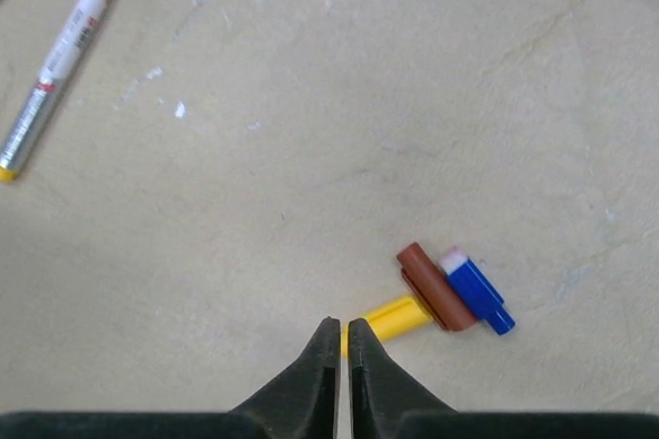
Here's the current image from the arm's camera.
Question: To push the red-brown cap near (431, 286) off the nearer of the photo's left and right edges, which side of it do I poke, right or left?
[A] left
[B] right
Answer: A

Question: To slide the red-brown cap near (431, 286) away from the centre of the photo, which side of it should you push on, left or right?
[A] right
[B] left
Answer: B

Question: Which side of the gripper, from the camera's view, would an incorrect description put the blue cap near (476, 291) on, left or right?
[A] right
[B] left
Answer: B

